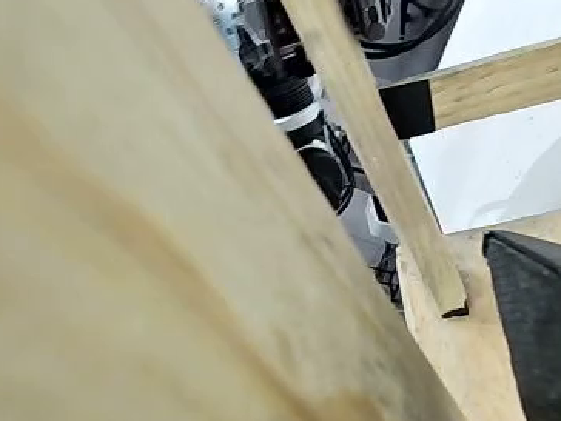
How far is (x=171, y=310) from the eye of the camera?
64mm

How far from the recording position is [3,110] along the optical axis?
0.06 meters

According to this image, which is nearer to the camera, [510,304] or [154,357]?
[154,357]

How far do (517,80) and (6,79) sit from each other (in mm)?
183

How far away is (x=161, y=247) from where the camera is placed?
67 millimetres

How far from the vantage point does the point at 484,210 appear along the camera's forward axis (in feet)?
1.50

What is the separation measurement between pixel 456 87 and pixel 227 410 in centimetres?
16.7

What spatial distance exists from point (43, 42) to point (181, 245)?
3.1 centimetres

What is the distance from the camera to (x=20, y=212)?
55 mm

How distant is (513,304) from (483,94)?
129 mm

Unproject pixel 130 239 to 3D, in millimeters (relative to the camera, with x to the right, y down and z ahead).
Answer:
(-19, 4, 64)

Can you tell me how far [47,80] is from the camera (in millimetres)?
63

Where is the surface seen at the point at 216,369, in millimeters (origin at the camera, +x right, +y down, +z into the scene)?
(-9, 22, 66)

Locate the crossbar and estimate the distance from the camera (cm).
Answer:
[515, 76], 18.2 cm

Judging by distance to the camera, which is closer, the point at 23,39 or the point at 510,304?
the point at 23,39

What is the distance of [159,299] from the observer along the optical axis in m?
0.06

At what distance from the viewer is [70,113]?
6.4 centimetres
